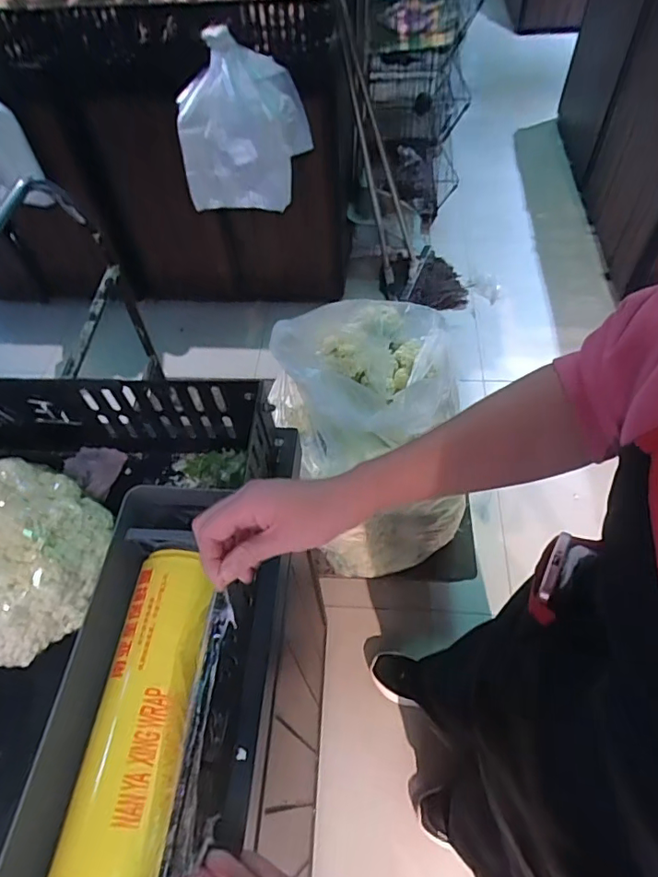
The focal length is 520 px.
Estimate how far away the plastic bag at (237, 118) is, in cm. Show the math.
Endpoints: (225, 25), (225, 210)
Real size ≈ 49.8 cm
Size in pixels = 210 − 25 = 185 px
Depth = focal length × real size / size in pixels = 520 × 49.8 / 185 = 140.0 cm
